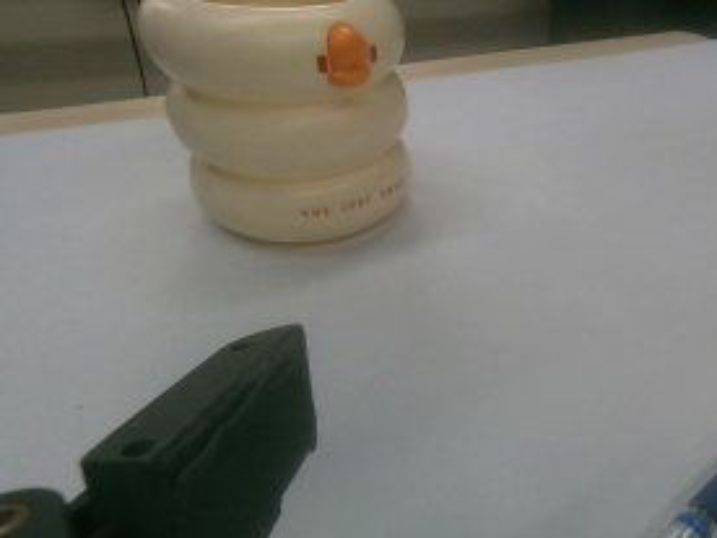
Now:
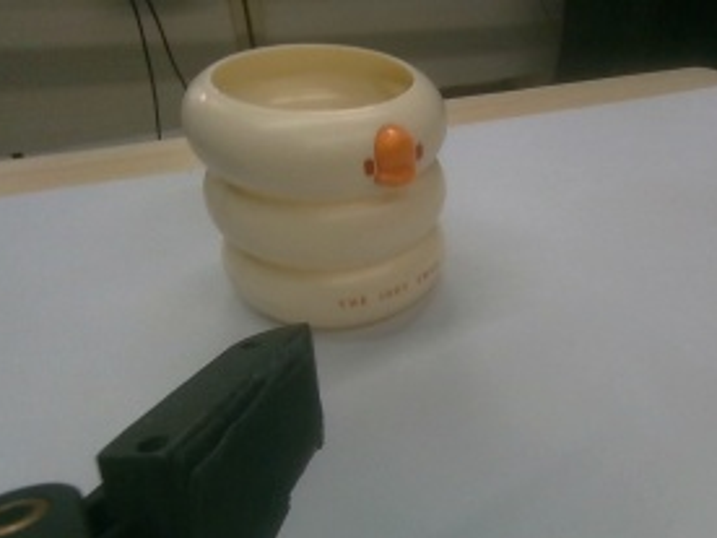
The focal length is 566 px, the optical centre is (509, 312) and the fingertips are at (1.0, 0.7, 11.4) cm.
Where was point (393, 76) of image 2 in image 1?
out of view
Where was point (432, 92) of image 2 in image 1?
[388, 3]
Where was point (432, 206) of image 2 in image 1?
[394, 122]
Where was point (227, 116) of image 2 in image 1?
[182, 17]
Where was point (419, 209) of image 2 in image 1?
[379, 120]
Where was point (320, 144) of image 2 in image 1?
[275, 41]
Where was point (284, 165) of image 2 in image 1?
[239, 61]
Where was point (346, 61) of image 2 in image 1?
out of view
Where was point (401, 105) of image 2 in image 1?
[355, 7]
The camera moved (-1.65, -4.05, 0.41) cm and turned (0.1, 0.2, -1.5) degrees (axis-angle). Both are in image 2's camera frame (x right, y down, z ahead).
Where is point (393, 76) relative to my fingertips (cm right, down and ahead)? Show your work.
In image 1: out of view, so can't triangulate
Estimated depth ~ 24.7 cm
Right of the camera = (x - centre x) * depth / focal length = (393 - 509) * 24.7 / 566 = -5.1 cm
Down from the camera = (y - centre y) * depth / focal length = (76 - 312) * 24.7 / 566 = -10.3 cm
Offset = (right, down, depth) - fingertips = (-5.1, -10.3, 24.7) - (1.0, 0.7, 11.4) = (-6.1, -11.0, 13.3) cm
Is that point where the fingertips would close? no
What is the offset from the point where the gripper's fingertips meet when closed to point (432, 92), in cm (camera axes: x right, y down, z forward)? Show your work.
In image 1: (388, 3)
Lens distortion: small
Without the rotation = (388, 3) rotated by (-0.1, -0.2, 1.5) degrees = (394, 1)
Disparity in y = 1 - 92 = -91 px
Pixels from centre = 1 - 312 = -311 px
Depth = (focal length * move down - pixels from centre * move ahead) / disparity = (566 * (-4.05) - (-311) * 0.41) / (-91) = (-2292.3 - (-127.51)) / (-91) = -2164.79 / (-91) = 23.8 cm
Right of the camera = (x - centre x) * depth / focal length = (432 - 509) * 23.8 / 566 = -3.2 cm
Down from the camera = (y - centre y) * depth / focal length = (92 - 312) * 23.8 / 566 = -9.3 cm
Offset = (right, down, depth) - fingertips = (-3.2, -9.3, 23.8) - (1.0, 0.7, 11.4) = (-4.2, -10.0, 12.4) cm
Is that point where the fingertips would close? no
